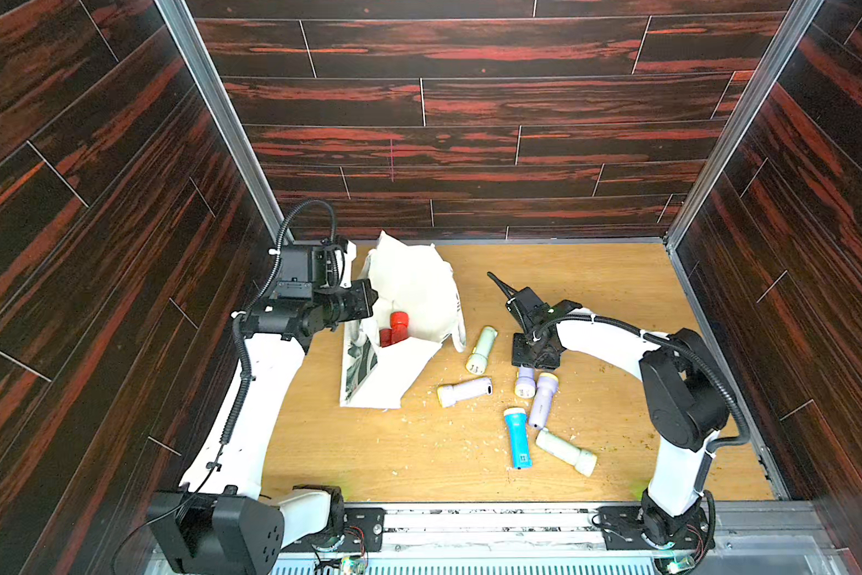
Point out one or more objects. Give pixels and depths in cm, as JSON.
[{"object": "blue flashlight", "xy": [517, 419], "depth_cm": 85.3}]
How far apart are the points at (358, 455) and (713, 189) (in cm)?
109.5
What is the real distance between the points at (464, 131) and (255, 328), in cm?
66.7
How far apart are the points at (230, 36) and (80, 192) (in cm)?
42.3
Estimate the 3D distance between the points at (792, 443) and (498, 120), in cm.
92.0
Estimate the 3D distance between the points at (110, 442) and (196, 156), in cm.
56.2
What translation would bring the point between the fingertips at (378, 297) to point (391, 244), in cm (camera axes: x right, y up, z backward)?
1.4, 10.8, -6.8
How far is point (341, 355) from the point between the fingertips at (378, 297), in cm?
23.0
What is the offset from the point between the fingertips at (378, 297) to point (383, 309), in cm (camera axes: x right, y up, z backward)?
-3.4, -3.9, -23.8
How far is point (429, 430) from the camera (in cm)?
87.0
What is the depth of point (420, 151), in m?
0.98
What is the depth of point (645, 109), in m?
0.92
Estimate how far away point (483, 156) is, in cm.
101.2
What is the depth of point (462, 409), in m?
0.90
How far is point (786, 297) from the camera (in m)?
0.81
